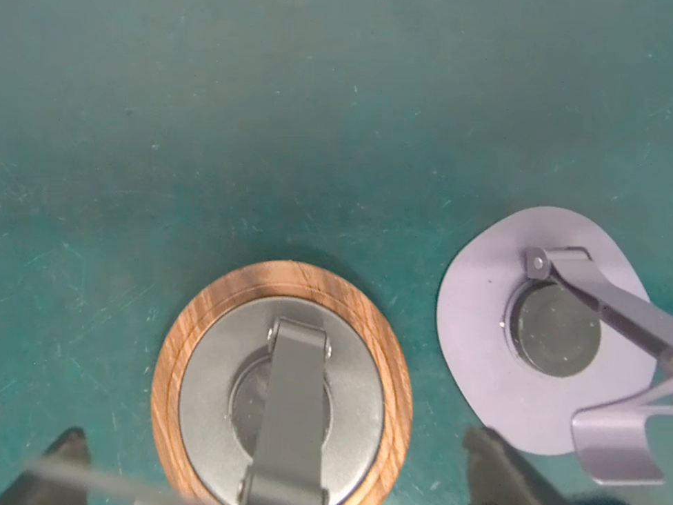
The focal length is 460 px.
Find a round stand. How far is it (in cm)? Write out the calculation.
Position in the image: (538, 362)
Opposite edges: (461, 391), (629, 263)
Span in pixels = sqrt((629 - 461)**2 + (391 - 263)**2) = 211 px
Real span ~ 8.2 cm
Depth = focal length * real span / span in pixels = 460 * 8.2 / 211 = 17.9 cm
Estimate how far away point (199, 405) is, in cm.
17.0
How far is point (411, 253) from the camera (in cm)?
18.1
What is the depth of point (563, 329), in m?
0.178
